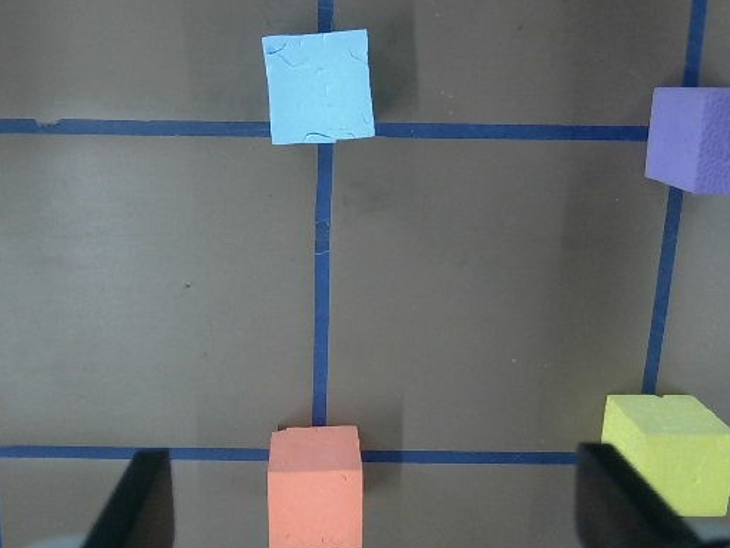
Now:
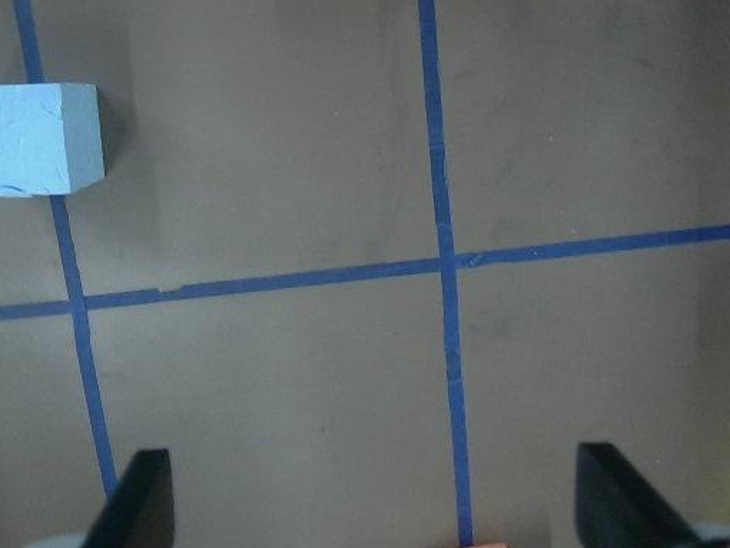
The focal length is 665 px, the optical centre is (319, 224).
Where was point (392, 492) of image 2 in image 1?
[250, 360]
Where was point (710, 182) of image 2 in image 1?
[589, 80]
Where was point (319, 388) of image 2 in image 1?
[187, 243]
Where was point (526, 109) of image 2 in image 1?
out of view
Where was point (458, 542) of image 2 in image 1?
[311, 420]
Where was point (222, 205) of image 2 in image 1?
[107, 40]
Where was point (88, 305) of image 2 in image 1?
out of view
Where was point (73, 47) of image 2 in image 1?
out of view
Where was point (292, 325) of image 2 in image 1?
[166, 174]
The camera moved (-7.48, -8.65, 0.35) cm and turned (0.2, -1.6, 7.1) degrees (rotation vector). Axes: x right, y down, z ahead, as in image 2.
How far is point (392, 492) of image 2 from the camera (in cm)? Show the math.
Same point in image 1: (250, 360)
Lens distortion: small
Without the rotation = (250, 360) rotated by (-0.2, 1.6, -7.1) degrees = (286, 368)
Shift in y = 368 - 492 = -124 px
Pixels from centre = 368 - 224 = 144 px
Depth = (focal length * move down - pixels from centre * move ahead) / shift = (665 * (-8.65) - 144 * 0.35) / (-124) = (-5752.25 - 50.4) / (-124) = -5802.65 / (-124) = 46.8 cm
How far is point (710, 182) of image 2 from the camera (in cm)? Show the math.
Same point in image 1: (589, 80)
Lens distortion: small
Without the rotation = (589, 80) rotated by (-0.2, 1.6, -7.1) degrees = (591, 47)
Shift in y = 47 - 182 = -135 px
Pixels from centre = 47 - 224 = -177 px
Depth = (focal length * move down - pixels from centre * move ahead) / shift = (665 * (-8.65) - (-177) * 0.35) / (-135) = (-5752.25 - (-61.95)) / (-135) = -5690.3 / (-135) = 42.2 cm
